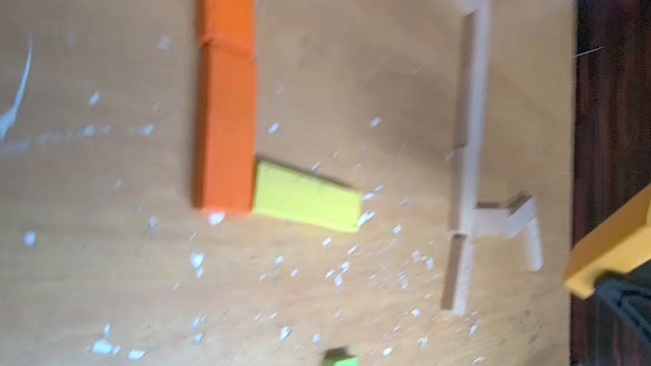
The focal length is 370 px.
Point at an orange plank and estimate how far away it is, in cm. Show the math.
Location: (229, 71)
Edge pixels: (223, 212), (231, 50)
Apparent size = sqrt((231 - 223)^2 + (212 - 50)^2) = 162 px
Actual size: about 8.9 cm
Distance from the camera = focal length * actual size / apparent size = 370 * 8.9 / 162 = 20.3 cm
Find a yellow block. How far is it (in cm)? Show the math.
Location: (637, 233)
Edge pixels: (607, 218), (643, 263)
Apparent size = sqrt((643 - 607)^2 + (263 - 218)^2) = 58 px
Actual size: about 2.8 cm
Distance from the camera = focal length * actual size / apparent size = 370 * 2.8 / 58 = 17.9 cm
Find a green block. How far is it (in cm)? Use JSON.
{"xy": [340, 365], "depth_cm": 28.4}
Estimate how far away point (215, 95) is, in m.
0.213
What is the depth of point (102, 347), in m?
0.184
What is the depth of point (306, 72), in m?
0.276
